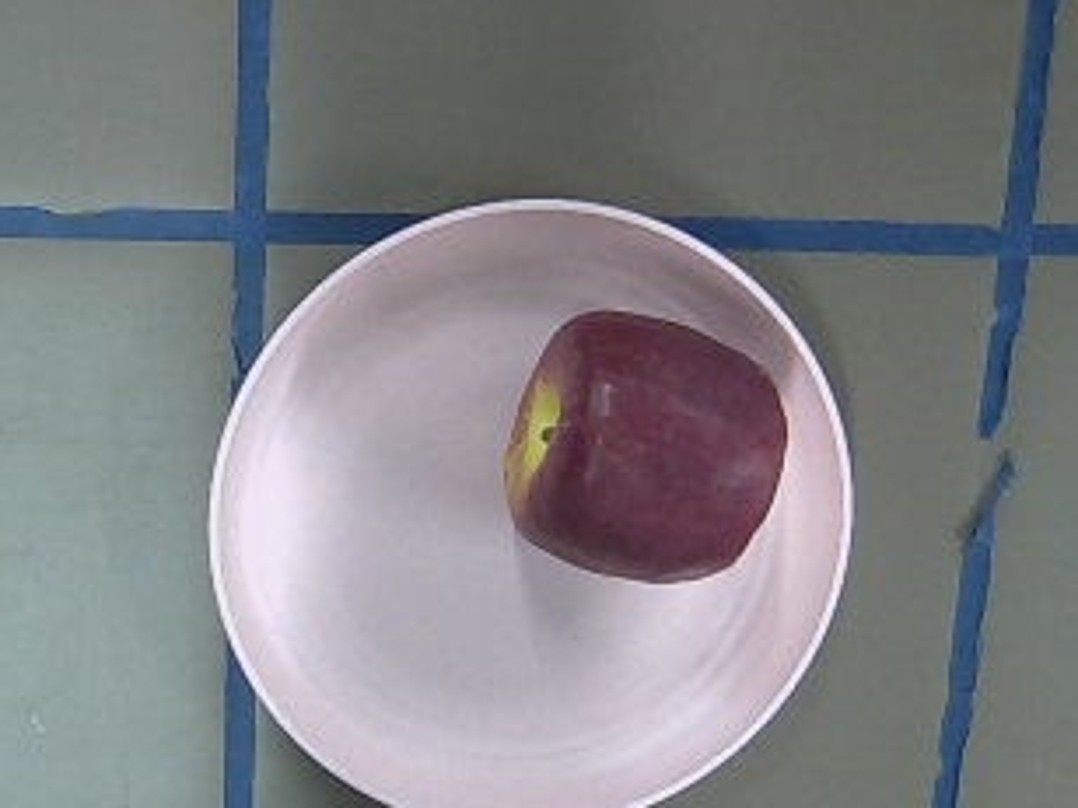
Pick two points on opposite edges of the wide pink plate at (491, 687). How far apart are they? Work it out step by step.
Actual size ≈ 19.5 cm
Edges: (211, 515), (848, 515)
Size in the image = 848 - 211 = 637 px
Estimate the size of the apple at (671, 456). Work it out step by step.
Actual size ≈ 7.9 cm
Edges: (515, 417), (780, 483)
Size in the image = √((780 - 515)² + (483 - 417)²) = 273 px
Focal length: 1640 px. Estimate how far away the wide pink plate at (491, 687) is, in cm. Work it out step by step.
Distance from the camera = focal length × actual size / size in the image = 1640 × 19.5 / 637 = 50.2 cm
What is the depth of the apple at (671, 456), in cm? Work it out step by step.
Distance from the camera = focal length × actual size / size in the image = 1640 × 7.9 / 273 = 47.5 cm
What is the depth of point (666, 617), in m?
0.529
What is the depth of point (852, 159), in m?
0.504
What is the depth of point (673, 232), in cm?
47.7
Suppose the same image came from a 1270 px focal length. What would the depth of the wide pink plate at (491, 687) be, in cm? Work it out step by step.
Distance from the camera = focal length × actual size / size in the image = 1270 × 19.5 / 637 = 38.9 cm
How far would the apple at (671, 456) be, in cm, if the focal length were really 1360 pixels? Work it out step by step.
Distance from the camera = focal length × actual size / size in the image = 1360 × 7.9 / 273 = 39.4 cm
